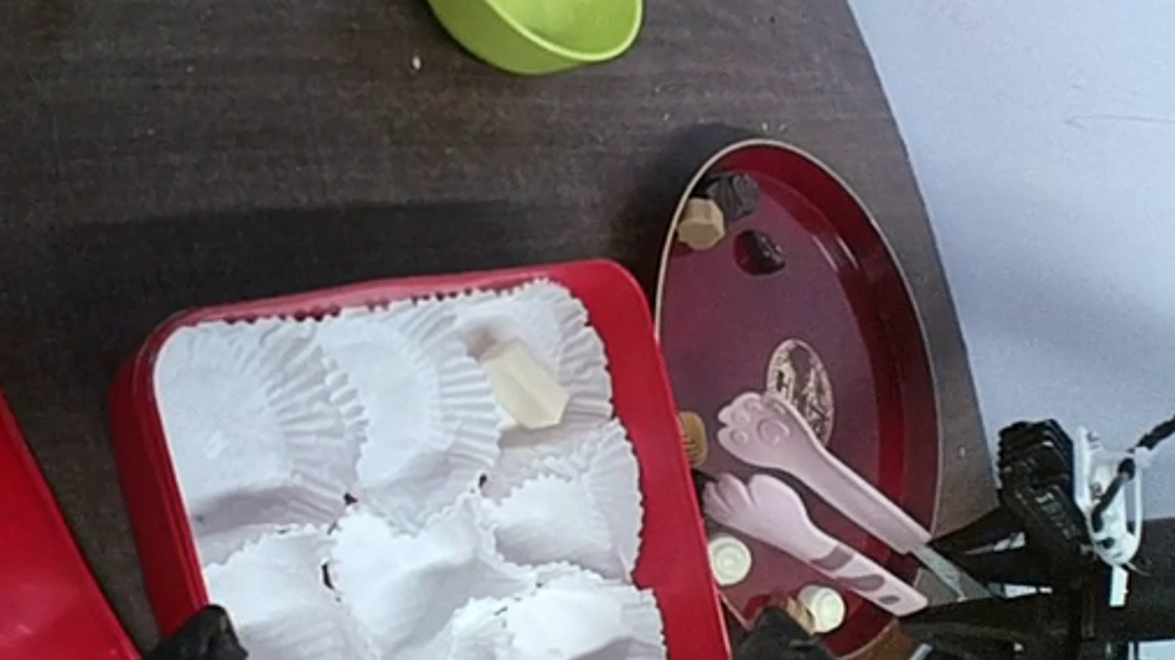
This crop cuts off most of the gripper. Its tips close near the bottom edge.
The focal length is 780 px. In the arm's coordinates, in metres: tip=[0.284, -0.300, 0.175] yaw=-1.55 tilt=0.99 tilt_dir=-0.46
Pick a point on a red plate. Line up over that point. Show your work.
Red plate: pixel (826, 330)
Spot straight below the gripper: (208, 594)
Gap right in the image ~ 0.365 m
Gap up in the image ~ 0.149 m
Image right, in the arm's axes = (cos(yaw), sin(yaw)) = (cos(-1.55), sin(-1.55)) = (0.021, -1.000)
Image up, in the arm's axes = (-sin(yaw), cos(yaw)) = (1.000, 0.021)
Move = gap right * image right + gap up * image up = 0.365 * (0.021, -1.000) + 0.149 * (1.000, 0.021) = (0.157, -0.362) m
Goal = tip + move = (0.284, -0.300) + (0.157, -0.362) = (0.441, -0.662) m
Distance to move = sqrt(0.157**2 + (-0.362)**2) = 0.395 m
Lined up to begin with (within 0.02 m)? 0.395 >= 0.02, so no
